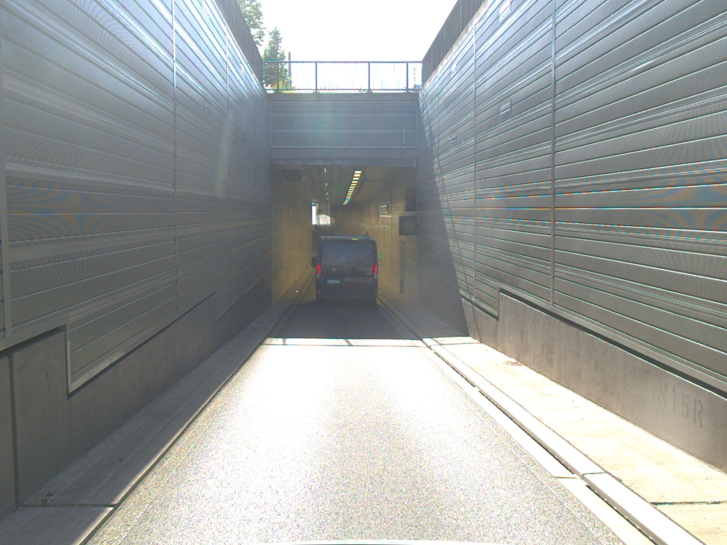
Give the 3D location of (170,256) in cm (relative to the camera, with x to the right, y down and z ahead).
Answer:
(-233, -18, 881)

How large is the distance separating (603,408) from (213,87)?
793 cm

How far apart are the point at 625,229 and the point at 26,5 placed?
559 centimetres

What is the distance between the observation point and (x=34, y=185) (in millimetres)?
4793

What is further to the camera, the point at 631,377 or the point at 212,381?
the point at 212,381

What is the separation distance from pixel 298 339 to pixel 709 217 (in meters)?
9.70

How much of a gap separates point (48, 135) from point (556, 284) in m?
6.62

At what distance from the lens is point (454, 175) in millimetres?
17340

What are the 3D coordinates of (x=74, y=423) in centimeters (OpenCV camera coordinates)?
(-216, 107, 544)

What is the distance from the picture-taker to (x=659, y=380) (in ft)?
21.8

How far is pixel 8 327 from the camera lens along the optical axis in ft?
14.4

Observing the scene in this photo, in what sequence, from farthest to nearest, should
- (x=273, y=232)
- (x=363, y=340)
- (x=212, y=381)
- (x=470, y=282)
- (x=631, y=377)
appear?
(x=273, y=232)
(x=470, y=282)
(x=363, y=340)
(x=212, y=381)
(x=631, y=377)

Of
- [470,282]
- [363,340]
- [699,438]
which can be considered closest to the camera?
[699,438]

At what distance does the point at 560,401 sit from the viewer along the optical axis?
320 inches

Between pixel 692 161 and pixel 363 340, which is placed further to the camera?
pixel 363 340

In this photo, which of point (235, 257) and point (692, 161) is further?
point (235, 257)

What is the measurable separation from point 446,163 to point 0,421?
49.7 ft

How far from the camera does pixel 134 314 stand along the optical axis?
717 centimetres

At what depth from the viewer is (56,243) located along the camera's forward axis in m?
5.15

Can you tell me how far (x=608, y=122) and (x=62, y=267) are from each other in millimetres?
5543

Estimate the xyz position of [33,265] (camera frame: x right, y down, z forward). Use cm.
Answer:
(-216, -5, 475)

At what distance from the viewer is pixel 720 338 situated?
219 inches

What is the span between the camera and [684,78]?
6.08m
